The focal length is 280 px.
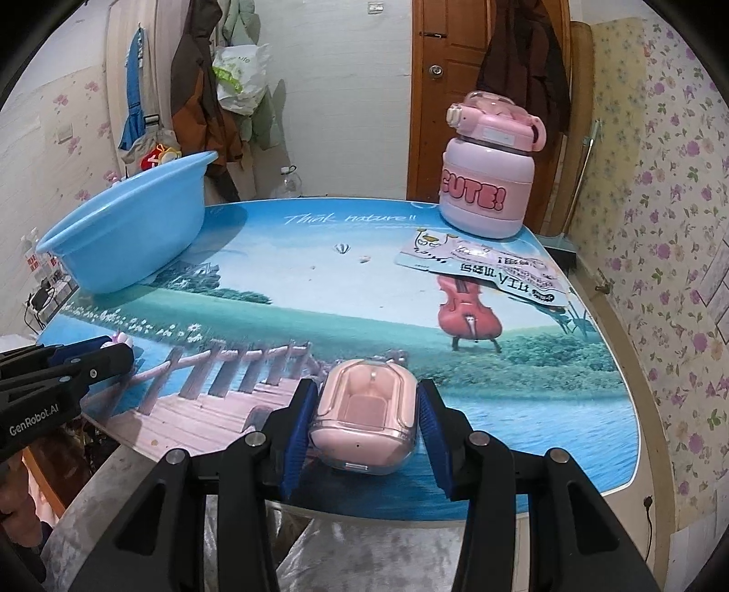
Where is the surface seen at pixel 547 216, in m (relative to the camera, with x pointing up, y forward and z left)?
(0.586, 1.379, -1.128)

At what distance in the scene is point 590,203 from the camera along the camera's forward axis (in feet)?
3.33

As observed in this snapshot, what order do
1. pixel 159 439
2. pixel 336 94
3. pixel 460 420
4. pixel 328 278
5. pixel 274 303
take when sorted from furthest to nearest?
pixel 336 94
pixel 328 278
pixel 274 303
pixel 159 439
pixel 460 420

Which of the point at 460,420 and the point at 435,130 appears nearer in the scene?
the point at 460,420

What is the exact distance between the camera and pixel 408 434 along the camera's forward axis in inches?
3.60

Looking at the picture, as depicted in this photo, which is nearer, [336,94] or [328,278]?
[328,278]

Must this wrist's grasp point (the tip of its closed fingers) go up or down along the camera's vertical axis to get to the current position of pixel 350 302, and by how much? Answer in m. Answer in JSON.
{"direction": "up", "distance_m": 0.043}

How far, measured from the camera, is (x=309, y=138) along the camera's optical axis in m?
1.38

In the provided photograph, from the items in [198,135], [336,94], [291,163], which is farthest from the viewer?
[291,163]

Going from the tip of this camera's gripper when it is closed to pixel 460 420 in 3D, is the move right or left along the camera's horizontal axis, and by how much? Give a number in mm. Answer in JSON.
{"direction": "right", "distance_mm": 30}

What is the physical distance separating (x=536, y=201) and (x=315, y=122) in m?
1.39

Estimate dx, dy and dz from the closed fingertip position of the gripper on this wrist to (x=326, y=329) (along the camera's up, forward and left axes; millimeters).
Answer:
(25, 44, 25)

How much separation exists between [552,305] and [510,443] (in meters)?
0.13

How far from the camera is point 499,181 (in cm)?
22.5

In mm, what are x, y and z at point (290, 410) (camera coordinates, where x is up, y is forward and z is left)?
(-34, 89, 26)

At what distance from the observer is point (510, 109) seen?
19.8 centimetres

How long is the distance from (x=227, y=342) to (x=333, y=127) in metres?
1.57

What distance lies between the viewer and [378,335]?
16.8 centimetres

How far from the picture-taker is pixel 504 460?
6.2 cm

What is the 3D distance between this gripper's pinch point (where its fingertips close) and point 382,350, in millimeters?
35

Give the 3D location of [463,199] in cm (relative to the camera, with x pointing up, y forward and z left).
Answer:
(11.3, 25.5, -10.0)

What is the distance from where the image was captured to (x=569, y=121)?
0.92 metres

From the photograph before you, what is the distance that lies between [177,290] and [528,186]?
0.35 meters

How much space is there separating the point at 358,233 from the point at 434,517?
0.25 metres

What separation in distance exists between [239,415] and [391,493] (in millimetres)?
83

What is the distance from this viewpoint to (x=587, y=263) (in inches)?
42.91

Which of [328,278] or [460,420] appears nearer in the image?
[460,420]
